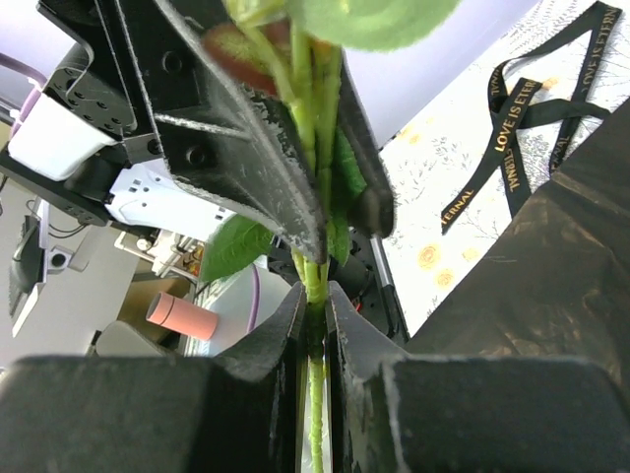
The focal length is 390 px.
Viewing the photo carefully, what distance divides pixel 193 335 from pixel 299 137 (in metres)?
0.803

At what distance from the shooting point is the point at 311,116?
0.091 m

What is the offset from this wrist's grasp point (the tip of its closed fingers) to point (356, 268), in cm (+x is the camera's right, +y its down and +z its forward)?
(5.0, 1.6, 34.6)

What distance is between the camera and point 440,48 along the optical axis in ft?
2.029

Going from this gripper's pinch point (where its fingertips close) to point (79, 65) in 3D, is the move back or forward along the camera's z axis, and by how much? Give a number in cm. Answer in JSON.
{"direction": "forward", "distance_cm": 7.6}

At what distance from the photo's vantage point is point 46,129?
0.329 m

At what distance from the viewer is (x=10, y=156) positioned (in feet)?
1.256

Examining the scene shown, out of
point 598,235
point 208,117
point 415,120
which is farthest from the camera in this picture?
point 415,120

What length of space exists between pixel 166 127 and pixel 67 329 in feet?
7.701

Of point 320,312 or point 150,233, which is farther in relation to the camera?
point 150,233

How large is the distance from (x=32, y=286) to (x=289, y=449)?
2.031ft

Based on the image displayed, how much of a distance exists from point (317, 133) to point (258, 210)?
0.103 feet

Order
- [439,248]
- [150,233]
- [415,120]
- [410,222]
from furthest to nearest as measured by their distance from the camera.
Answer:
[150,233] > [415,120] > [410,222] > [439,248]

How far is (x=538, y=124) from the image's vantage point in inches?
16.57

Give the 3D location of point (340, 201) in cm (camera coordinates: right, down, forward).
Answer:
(0.6, -1.1, 10.4)

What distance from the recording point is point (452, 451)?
0.095ft

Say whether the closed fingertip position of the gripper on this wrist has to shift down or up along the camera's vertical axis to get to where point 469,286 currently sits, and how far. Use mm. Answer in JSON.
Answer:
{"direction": "down", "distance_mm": 26}

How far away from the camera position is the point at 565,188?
34.2cm

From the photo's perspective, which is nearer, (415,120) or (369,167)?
(369,167)

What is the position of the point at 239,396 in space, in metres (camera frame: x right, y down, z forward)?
(-0.009, 0.018, 0.044)

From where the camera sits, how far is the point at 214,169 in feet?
0.436

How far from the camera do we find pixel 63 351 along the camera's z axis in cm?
197.9

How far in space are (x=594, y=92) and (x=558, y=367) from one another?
0.468 meters

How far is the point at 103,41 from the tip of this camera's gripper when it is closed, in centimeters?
18.3

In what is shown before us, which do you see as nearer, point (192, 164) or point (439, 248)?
point (192, 164)

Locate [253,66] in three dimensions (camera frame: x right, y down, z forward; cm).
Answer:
(-1.6, -4.2, 9.2)

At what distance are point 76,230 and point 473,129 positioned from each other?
0.723m
